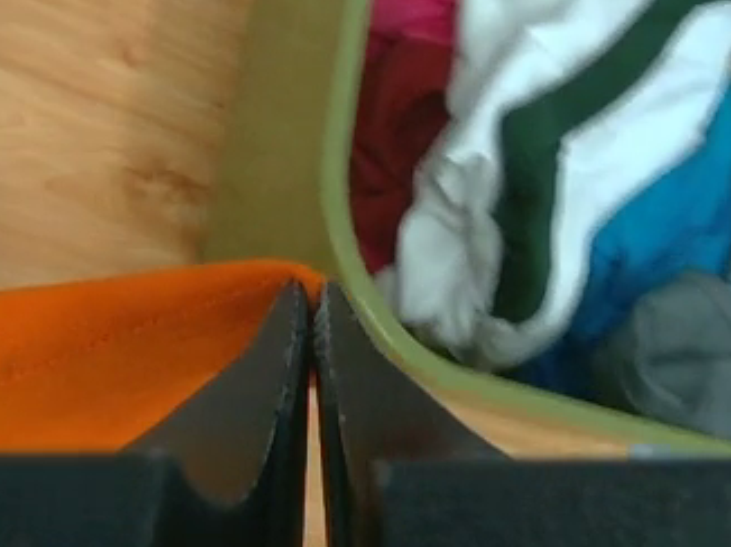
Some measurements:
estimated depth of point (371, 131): 43.5 centimeters
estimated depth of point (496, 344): 43.2 centimeters
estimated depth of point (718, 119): 47.2 centimeters
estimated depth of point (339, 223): 30.0 centimeters
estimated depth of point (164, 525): 3.6 centimeters
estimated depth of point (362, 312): 29.8 centimeters
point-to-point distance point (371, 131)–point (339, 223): 14.6 centimeters
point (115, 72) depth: 43.7 centimeters
